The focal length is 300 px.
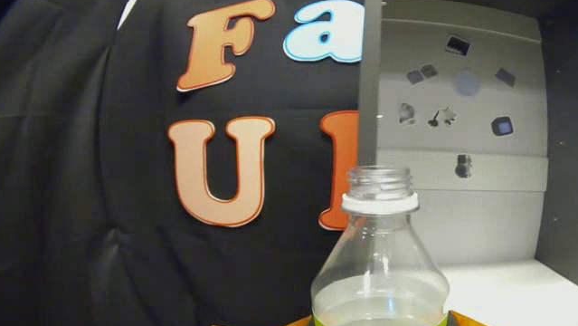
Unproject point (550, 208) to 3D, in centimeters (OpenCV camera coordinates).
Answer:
(47.4, 8.9, 36.6)

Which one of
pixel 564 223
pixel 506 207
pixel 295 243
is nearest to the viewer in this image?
pixel 564 223

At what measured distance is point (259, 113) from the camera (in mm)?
706

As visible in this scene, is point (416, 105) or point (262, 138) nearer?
point (416, 105)

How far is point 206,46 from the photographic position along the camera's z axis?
764 mm

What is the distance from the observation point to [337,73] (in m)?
0.665

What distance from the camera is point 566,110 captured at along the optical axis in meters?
0.328

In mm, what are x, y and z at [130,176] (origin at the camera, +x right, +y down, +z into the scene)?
(-495, 30, 796)

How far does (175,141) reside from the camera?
0.763 meters

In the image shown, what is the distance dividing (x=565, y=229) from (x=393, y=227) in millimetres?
476

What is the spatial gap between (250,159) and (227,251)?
0.271 metres

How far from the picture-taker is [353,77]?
0.655 metres

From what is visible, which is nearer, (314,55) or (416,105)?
(416,105)

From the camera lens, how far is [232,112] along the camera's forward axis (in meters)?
0.726

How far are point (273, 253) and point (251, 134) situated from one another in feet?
1.071

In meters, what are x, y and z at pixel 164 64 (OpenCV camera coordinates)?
(-0.409, -0.339, 0.798)

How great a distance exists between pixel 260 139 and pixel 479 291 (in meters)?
0.578

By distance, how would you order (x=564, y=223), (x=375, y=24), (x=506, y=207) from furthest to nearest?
(x=506, y=207) > (x=564, y=223) > (x=375, y=24)

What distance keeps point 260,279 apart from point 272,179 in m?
0.289

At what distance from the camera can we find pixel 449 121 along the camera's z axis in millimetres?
456

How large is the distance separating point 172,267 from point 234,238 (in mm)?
285

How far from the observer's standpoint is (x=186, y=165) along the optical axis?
0.748 meters
